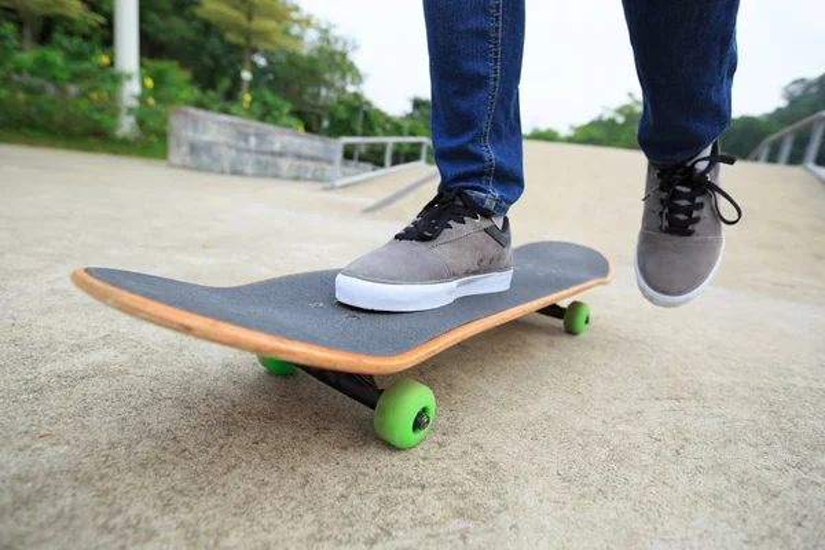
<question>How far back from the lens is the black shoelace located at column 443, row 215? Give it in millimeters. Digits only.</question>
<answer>753</answer>
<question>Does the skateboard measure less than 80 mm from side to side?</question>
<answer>no</answer>
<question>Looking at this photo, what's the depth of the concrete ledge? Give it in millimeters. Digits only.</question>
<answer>4806</answer>
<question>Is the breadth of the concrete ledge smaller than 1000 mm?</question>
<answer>yes</answer>
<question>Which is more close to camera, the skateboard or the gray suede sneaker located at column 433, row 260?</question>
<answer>skateboard</answer>
